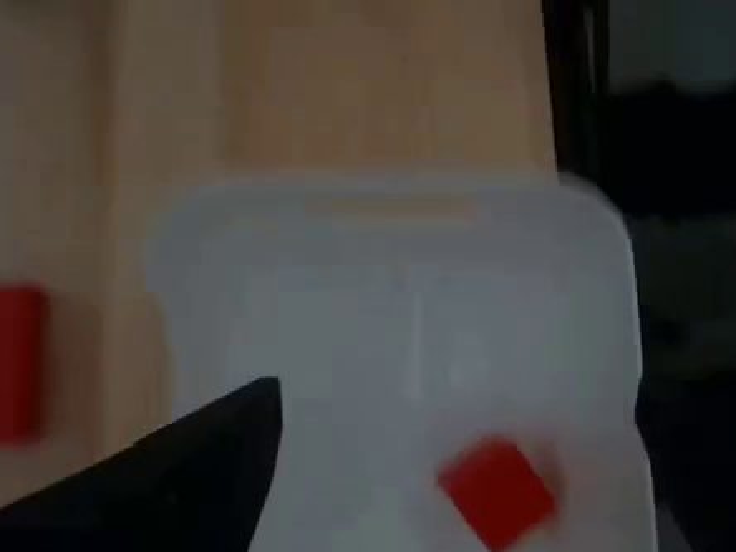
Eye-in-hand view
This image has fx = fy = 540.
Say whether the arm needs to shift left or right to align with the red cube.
right
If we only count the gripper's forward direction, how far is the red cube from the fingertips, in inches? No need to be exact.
3 inches
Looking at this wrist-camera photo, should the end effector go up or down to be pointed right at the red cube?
down
